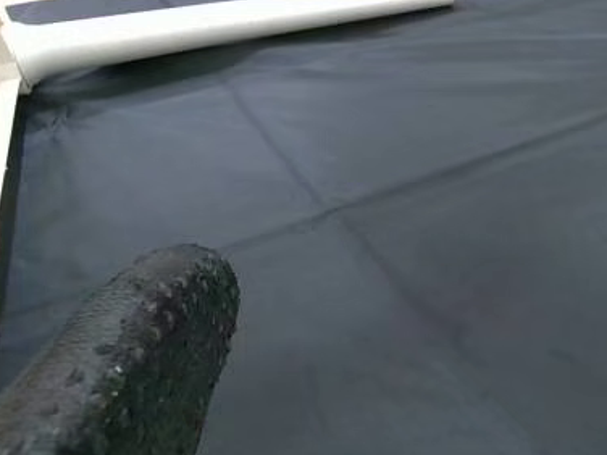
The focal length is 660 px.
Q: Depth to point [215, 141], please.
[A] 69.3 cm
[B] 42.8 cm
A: B
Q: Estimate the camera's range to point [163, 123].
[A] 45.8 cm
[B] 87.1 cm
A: A
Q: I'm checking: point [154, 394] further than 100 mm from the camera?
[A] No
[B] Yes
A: A
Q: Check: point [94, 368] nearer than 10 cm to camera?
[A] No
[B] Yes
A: B
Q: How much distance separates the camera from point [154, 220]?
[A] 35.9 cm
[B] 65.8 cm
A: A
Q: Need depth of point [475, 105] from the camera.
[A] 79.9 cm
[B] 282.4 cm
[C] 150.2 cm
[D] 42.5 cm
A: D
